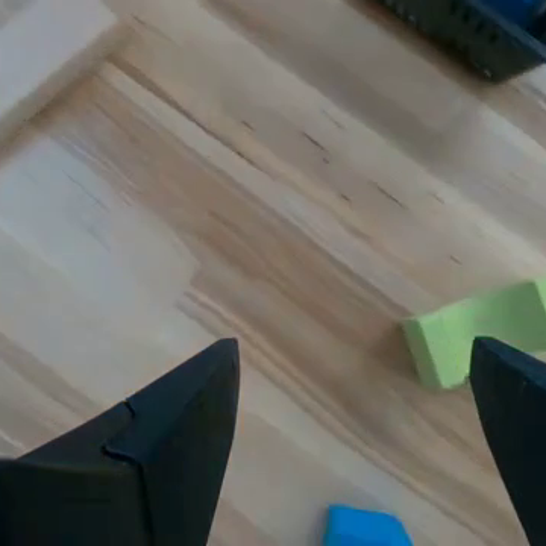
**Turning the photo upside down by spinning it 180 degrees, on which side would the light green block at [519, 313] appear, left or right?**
left

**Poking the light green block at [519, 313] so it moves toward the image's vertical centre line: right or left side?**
right

